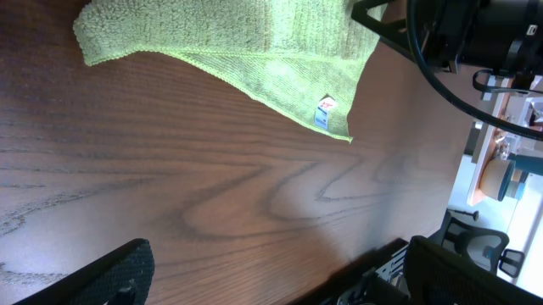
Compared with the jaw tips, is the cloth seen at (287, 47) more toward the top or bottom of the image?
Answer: top
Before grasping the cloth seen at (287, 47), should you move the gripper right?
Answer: yes
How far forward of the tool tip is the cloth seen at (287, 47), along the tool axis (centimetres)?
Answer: 18.9
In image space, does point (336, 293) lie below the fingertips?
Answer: yes
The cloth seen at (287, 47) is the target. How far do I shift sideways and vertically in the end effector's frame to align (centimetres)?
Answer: right by 1.2, up by 4.9
